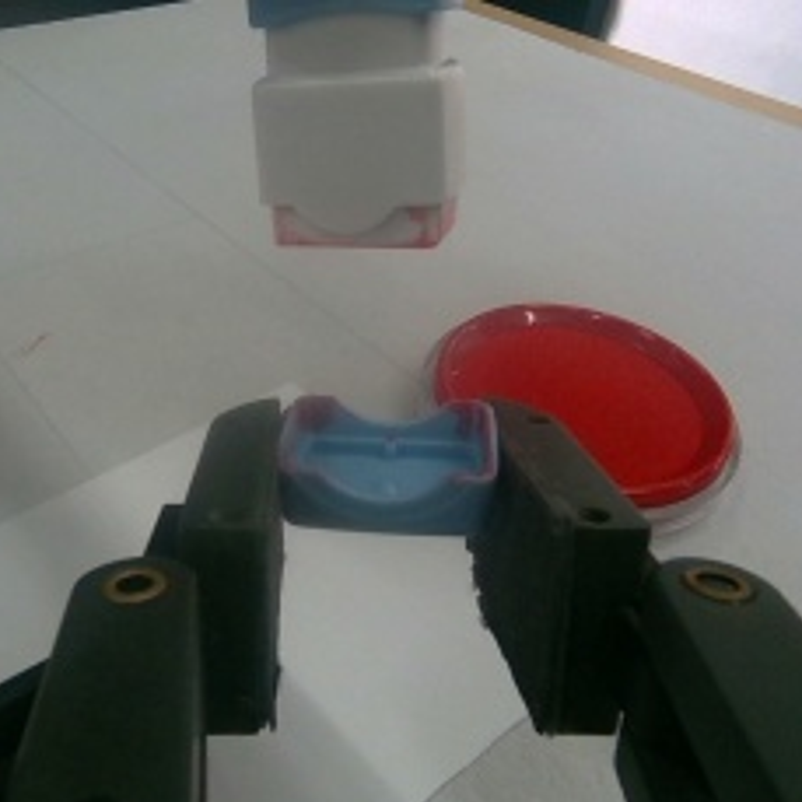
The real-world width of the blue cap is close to 1.2 cm.
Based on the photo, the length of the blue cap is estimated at 2.4 cm.
